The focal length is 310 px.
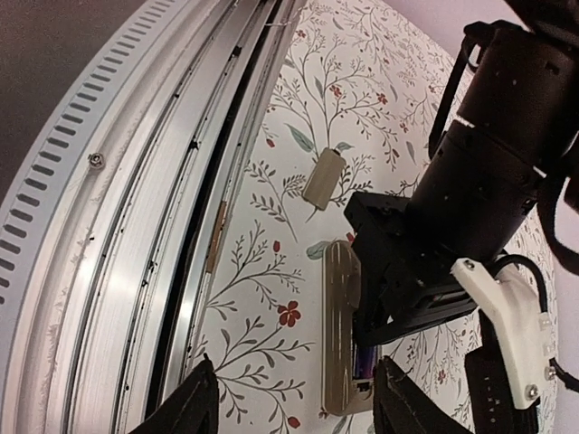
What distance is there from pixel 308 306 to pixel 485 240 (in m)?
0.14

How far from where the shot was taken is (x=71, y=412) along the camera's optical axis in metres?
0.12

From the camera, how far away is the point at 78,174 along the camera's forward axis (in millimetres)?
169

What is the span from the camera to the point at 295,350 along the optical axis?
20.2 centimetres

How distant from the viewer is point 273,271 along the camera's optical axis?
0.21m

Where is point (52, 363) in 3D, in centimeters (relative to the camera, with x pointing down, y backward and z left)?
(8.6, -12.7, 13.7)

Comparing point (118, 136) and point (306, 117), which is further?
point (306, 117)

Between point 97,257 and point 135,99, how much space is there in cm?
12.3

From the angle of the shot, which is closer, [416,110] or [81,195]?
[81,195]

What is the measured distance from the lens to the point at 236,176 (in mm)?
228

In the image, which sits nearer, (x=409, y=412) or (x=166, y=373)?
(x=409, y=412)

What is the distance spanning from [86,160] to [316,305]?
0.19 m

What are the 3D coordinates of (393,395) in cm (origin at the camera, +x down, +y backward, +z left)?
(4.9, -7.1, -2.8)

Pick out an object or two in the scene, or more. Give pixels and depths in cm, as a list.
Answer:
- remote control (343, 335): 20.1 cm

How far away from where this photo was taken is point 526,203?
11.0 cm

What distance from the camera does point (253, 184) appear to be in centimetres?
23.1

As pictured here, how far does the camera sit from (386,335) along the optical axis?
6.72 inches

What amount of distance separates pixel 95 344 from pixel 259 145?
0.19 m
